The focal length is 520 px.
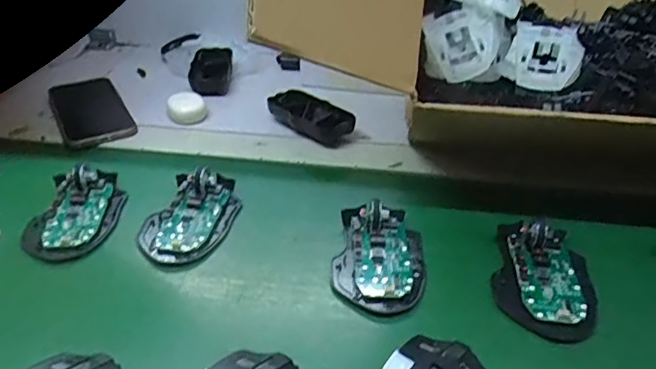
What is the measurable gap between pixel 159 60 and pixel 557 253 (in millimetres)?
612

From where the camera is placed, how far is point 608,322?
1.236 ft

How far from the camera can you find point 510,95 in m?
0.463

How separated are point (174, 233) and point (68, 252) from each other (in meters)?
0.086

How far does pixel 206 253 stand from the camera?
1.426 feet

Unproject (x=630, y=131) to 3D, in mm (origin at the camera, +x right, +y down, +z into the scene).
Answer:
(240, -42, 415)

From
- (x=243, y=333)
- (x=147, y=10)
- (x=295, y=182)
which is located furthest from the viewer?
(x=147, y=10)

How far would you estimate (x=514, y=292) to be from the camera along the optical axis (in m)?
0.394

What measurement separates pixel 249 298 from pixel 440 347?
14.5 centimetres

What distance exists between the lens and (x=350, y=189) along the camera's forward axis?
51.9 cm

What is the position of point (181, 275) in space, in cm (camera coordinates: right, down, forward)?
(-11.5, 7.1, 41.1)

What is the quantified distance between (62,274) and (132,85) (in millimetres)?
369

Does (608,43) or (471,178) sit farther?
(471,178)

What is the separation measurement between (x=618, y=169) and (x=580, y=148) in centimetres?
6.2

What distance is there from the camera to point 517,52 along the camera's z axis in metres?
0.461

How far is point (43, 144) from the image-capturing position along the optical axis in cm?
58.0

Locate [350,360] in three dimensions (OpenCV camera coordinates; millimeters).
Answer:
(15, 118, 352)

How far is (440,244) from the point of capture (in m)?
0.446

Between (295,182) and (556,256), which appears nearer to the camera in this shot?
(556,256)

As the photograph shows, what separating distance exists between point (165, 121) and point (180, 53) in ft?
0.599

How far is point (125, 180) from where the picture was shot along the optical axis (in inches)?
20.33

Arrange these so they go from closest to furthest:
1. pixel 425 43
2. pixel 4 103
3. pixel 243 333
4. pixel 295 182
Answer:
pixel 243 333, pixel 425 43, pixel 295 182, pixel 4 103

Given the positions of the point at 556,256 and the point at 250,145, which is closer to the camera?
the point at 556,256
